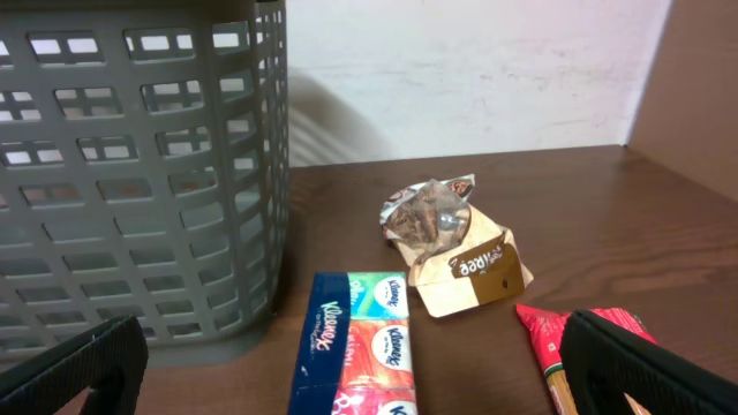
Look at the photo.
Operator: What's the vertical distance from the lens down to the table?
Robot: It's 9.9 inches up.
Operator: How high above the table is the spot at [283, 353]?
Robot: Its height is 0.0 inches.
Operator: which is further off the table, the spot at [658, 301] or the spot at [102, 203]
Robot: The spot at [102, 203] is higher.
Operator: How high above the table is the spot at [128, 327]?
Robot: It's 7.2 inches up.
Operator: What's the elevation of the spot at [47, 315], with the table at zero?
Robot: It's 3.1 inches up.
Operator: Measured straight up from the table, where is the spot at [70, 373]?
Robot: It's 7.4 inches up.
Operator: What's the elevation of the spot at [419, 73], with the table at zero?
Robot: Its height is 5.5 inches.
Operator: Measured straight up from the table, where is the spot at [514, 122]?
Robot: It's 2.1 inches up.
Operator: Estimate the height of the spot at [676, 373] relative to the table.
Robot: It's 7.6 inches up.
